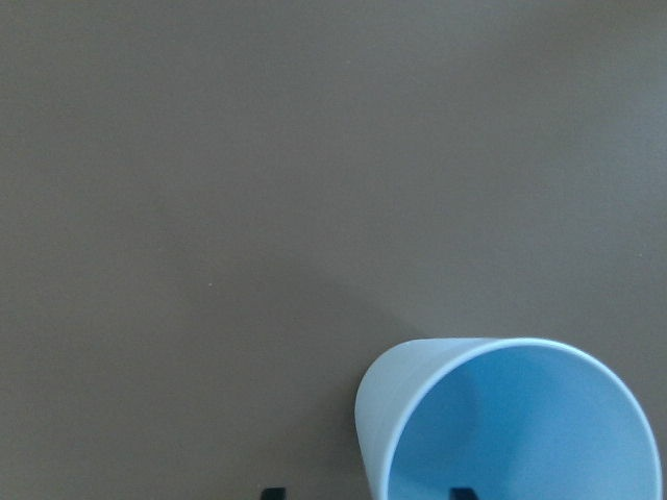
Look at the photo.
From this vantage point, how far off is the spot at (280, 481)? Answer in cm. 21.1 centimeters.
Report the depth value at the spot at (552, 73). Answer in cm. 23.6 centimeters.
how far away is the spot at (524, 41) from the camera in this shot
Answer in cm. 23.4 centimeters.
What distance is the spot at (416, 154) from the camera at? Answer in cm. 22.2 centimeters.
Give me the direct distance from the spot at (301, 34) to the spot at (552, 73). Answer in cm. 12.3 centimeters.
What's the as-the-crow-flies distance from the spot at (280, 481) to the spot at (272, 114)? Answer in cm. 16.1 centimeters.
